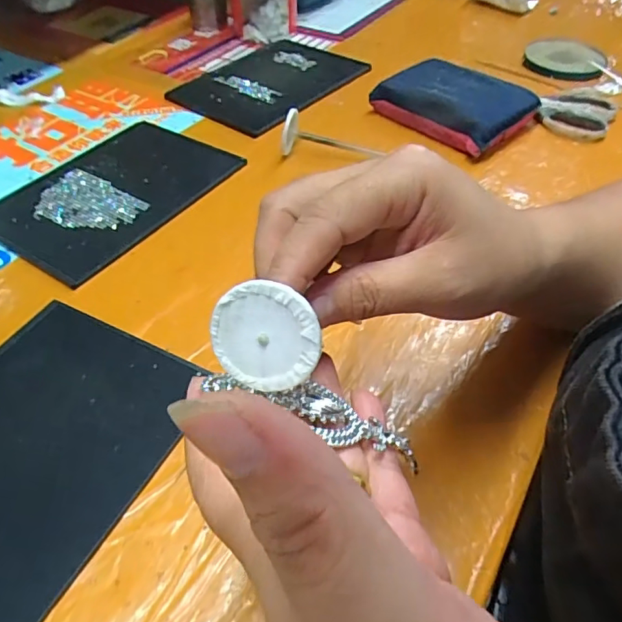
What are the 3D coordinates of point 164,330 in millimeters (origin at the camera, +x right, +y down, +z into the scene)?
(-99, 13, 339)

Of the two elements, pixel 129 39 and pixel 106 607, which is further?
pixel 129 39

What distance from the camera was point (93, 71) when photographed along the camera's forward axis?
2.083ft

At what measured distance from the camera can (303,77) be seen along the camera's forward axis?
1.941 ft

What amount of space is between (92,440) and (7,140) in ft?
1.285

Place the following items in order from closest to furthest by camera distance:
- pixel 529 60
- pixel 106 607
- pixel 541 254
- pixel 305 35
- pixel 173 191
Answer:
pixel 541 254, pixel 106 607, pixel 173 191, pixel 529 60, pixel 305 35

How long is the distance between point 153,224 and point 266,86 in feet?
0.834

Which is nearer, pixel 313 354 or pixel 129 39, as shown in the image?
pixel 313 354

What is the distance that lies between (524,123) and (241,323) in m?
0.464

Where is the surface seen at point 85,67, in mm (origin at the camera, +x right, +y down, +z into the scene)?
(-287, -308, 635)

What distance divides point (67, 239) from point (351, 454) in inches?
13.18

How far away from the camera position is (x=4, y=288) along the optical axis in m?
0.366

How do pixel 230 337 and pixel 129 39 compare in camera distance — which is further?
pixel 129 39

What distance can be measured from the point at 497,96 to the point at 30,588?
53.7 cm

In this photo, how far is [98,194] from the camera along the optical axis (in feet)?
1.436

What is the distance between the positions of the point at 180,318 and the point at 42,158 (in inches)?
11.03

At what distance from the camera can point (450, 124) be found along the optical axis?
48.3 centimetres

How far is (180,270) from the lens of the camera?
37.1 centimetres

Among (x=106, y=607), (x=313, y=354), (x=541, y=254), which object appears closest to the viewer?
(x=313, y=354)

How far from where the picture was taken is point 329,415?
0.162 meters

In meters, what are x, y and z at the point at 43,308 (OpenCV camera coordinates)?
(-0.187, -0.002, 0.349)

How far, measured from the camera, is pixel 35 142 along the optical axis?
1.688 ft

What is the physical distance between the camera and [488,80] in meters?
0.517
